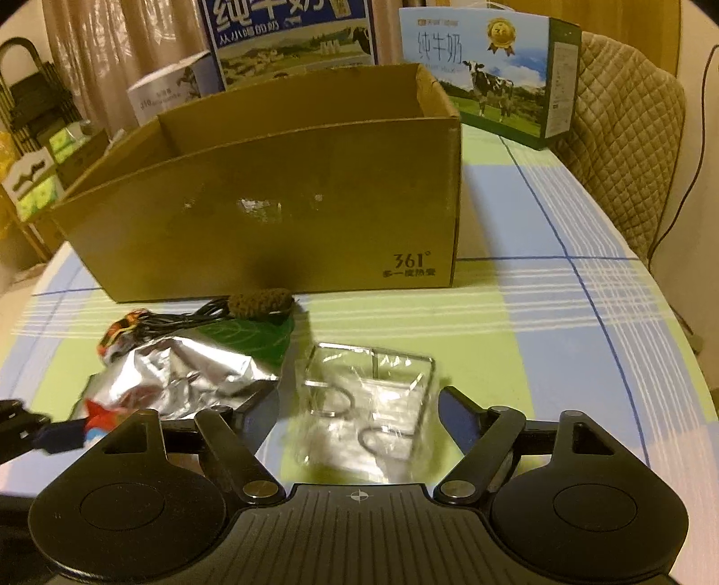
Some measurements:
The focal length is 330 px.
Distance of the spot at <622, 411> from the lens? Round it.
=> It's 16 cm away.
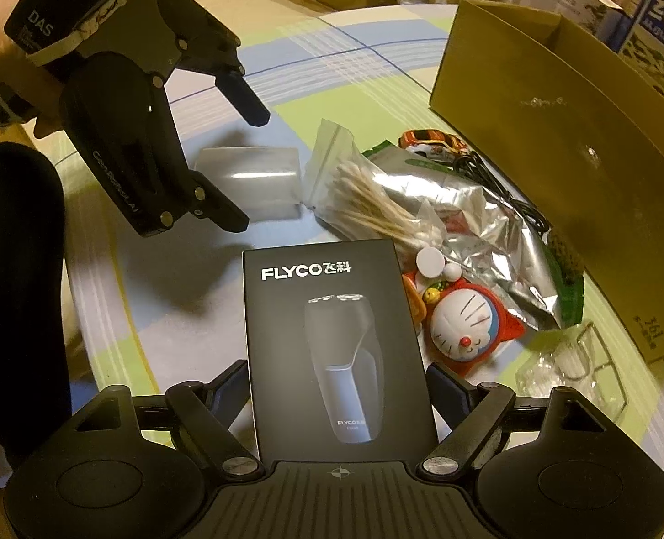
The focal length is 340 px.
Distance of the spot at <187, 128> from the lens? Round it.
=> It's 28 cm away.
